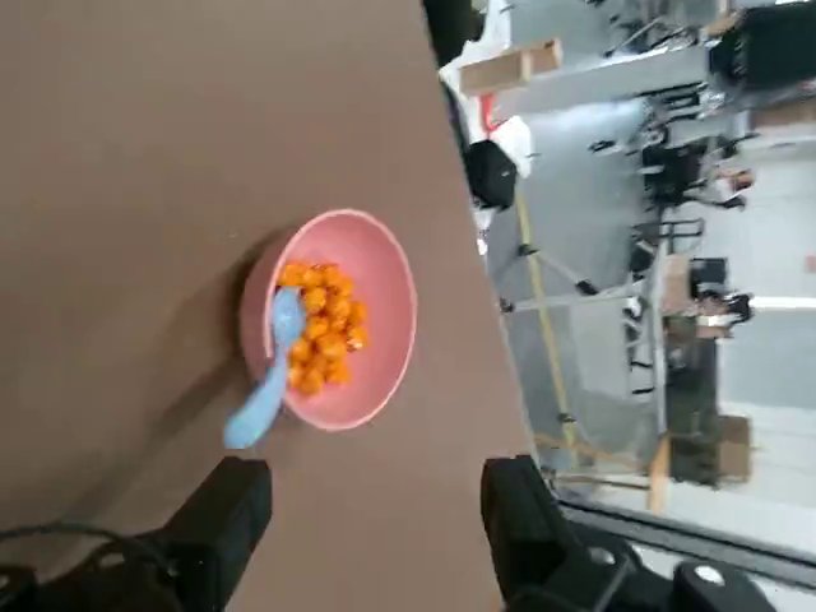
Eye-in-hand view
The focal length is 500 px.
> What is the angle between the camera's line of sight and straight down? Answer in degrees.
56°.
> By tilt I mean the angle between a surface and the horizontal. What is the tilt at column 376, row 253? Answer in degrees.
74°.
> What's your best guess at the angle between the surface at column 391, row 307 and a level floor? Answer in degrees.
70°.
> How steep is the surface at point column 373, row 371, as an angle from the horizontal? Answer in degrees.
69°.
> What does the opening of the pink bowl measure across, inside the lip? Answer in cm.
12.5 centimeters.
